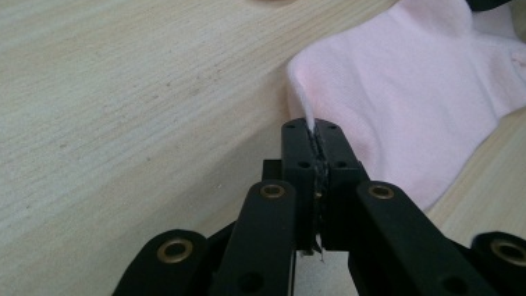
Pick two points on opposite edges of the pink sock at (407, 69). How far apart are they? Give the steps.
Physical size ~ 8.1 cm
Edge pixels: (363, 25), (480, 142)
Size in pixels = sqrt((480 - 363)**2 + (142 - 25)**2) = 165 px
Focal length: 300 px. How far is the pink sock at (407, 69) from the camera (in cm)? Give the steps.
Depth = focal length * physical size / size in pixels = 300 * 8.1 / 165 = 14.7 cm
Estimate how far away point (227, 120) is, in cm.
11.4
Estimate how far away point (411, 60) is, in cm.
14.9
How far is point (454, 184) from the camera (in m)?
0.134
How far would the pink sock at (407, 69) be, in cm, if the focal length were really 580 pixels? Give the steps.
Depth = focal length * physical size / size in pixels = 580 * 8.1 / 165 = 28.5 cm
